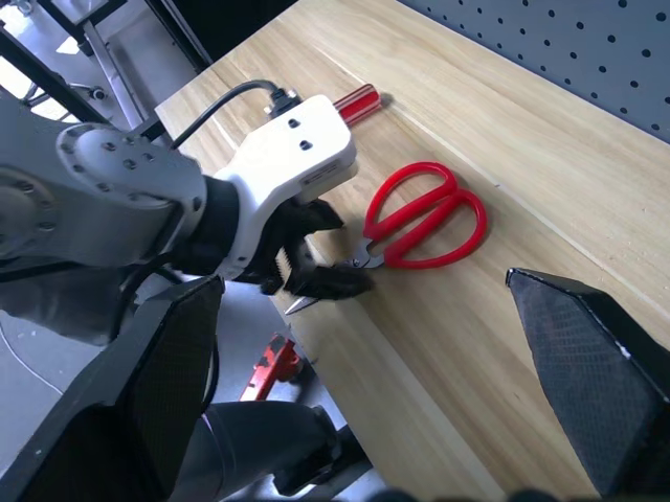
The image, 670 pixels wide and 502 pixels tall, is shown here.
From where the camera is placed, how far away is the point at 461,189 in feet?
1.04

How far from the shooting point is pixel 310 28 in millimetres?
489

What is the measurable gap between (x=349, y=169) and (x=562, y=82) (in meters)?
0.23

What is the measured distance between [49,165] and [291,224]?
0.400 ft

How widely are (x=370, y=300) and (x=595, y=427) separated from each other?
0.772 feet

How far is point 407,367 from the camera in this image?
0.28 metres

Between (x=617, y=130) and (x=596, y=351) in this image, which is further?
(x=617, y=130)

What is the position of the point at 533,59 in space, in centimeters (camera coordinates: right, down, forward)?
(16.9, -16.1, 33.9)

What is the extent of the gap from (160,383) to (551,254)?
0.28 metres

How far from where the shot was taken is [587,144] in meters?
0.30

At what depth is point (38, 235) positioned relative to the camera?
17.0 cm

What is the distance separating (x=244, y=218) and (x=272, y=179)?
0.03m

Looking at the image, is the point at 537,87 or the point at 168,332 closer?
the point at 168,332

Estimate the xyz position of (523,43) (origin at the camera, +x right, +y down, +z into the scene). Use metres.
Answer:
(0.160, -0.173, 0.336)

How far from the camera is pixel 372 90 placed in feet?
1.24

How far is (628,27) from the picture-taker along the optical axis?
0.26 meters

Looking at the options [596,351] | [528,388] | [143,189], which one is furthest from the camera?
[528,388]

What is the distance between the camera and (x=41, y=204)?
16.4 cm

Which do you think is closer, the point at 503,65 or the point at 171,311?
the point at 171,311

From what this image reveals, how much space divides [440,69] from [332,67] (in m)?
0.12

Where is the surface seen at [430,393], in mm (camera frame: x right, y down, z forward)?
(65, 92, 265)

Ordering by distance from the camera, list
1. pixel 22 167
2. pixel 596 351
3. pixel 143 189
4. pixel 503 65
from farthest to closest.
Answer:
pixel 503 65, pixel 143 189, pixel 22 167, pixel 596 351

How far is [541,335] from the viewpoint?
90mm
